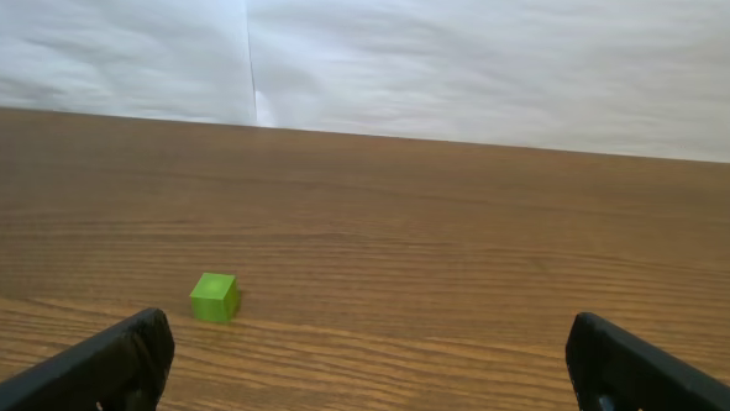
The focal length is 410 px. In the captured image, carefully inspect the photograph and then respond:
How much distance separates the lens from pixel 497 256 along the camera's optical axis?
39.9 centimetres

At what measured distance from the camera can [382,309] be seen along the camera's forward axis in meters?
0.333

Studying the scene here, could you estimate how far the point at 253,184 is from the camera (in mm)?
499

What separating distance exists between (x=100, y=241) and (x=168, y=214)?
0.068m

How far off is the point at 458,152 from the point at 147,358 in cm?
55.5

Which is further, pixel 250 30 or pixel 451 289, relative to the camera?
pixel 250 30

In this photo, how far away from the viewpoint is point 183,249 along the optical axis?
390 mm

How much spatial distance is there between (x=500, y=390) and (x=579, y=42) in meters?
0.476

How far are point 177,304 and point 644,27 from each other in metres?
0.631

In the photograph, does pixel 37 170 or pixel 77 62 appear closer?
pixel 37 170

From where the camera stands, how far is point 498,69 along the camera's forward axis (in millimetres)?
568

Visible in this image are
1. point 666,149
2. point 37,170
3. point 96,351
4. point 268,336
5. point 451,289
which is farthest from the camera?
point 666,149

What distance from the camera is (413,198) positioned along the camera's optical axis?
1.590 ft

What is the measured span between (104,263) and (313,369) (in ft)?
0.748

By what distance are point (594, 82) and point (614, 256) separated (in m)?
0.283

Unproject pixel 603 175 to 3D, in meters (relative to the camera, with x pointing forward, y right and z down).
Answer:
(0.555, 0.330, -0.041)

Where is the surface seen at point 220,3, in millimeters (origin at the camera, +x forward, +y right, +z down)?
(559, -199, -280)

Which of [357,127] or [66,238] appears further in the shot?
[357,127]

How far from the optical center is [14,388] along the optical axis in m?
0.066

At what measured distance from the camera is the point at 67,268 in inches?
14.25

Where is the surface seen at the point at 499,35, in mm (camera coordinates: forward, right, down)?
(544, 182, -230)

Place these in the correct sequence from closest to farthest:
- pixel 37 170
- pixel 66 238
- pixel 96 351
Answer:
pixel 96 351
pixel 66 238
pixel 37 170

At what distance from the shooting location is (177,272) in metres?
0.363
